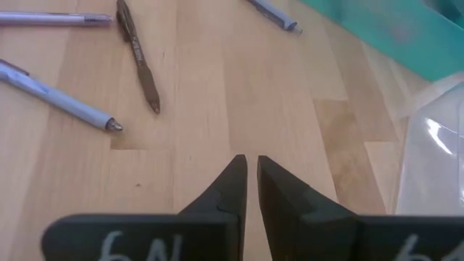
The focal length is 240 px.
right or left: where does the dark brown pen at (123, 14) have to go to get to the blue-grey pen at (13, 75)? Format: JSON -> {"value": "left"}
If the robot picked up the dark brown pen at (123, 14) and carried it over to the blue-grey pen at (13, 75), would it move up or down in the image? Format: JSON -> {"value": "down"}
